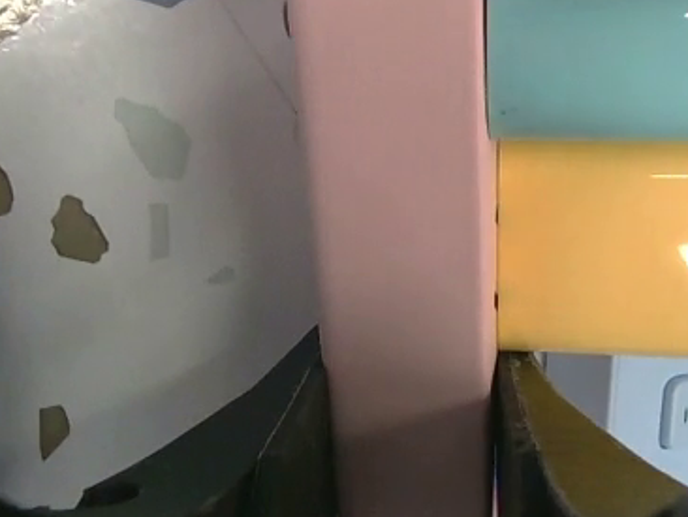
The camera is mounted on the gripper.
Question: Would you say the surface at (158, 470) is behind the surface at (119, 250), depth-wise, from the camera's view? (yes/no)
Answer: no

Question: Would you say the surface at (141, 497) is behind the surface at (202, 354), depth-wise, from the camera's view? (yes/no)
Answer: no

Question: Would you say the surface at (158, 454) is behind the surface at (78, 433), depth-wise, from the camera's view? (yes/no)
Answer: no

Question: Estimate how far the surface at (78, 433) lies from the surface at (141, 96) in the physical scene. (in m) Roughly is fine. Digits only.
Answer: 0.06

